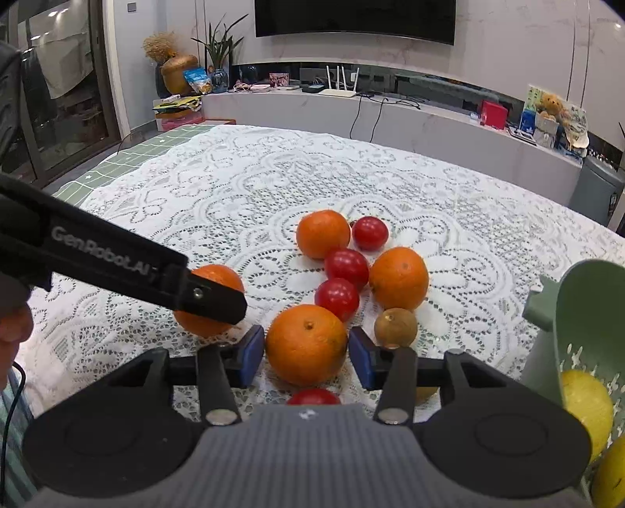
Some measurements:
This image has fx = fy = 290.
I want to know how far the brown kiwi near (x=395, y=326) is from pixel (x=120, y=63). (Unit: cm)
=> 288 cm.
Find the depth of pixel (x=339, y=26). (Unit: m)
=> 1.25 m.
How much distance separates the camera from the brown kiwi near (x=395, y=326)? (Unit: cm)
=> 17 cm.
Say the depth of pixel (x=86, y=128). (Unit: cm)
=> 192 cm.
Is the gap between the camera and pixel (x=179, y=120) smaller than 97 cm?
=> No.
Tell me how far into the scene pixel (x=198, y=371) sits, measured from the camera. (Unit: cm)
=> 8 cm.
